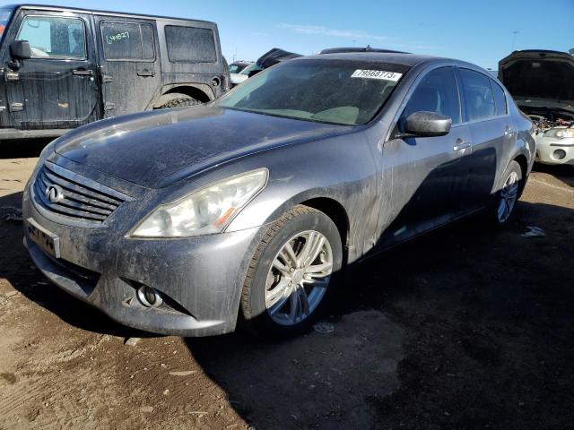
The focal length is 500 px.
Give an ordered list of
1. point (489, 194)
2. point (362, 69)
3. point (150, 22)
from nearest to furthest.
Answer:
point (362, 69), point (489, 194), point (150, 22)

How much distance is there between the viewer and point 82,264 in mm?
2416

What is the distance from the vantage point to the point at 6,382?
2373 mm

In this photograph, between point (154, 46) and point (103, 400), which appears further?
point (154, 46)

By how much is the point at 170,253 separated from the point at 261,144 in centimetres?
84

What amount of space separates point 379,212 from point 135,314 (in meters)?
1.63

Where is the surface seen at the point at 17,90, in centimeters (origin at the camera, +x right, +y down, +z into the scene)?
(-340, -158, 635)

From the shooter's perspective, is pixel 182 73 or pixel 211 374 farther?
pixel 182 73

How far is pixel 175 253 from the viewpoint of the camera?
2.28 m

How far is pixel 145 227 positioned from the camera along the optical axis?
232 cm

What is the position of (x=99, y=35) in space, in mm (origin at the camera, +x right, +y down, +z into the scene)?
(-2571, -2461, 6883)

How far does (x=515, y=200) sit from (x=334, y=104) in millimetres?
2982

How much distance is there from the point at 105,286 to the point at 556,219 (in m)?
5.38

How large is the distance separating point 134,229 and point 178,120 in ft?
4.21

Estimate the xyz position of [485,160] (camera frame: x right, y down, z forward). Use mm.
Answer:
(1708, -467, 4324)

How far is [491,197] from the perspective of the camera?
4.71 metres

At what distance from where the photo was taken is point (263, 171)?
254 cm

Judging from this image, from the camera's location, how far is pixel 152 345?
273cm

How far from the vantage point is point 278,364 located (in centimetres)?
265

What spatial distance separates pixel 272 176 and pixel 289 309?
82cm

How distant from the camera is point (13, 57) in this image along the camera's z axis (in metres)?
6.24

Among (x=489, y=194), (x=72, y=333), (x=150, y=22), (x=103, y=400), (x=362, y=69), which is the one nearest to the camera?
(x=103, y=400)
